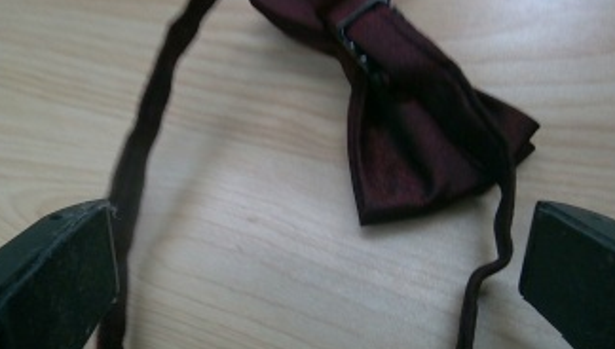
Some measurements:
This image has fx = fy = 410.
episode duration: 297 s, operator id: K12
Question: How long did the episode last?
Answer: The episode lasted 297 s.

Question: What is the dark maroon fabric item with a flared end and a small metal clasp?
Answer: A bow tie

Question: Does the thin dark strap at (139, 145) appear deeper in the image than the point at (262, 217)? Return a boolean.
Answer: True

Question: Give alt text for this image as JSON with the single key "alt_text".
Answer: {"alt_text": "Dark red bow tie and strap on a pale wood-grain surface, seen between two dark gripper fingers"}

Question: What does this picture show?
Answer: A dark red bow tie with its strap lies on a light wood-grain surface, with two dark gripper fingers at the lower edges of the view.

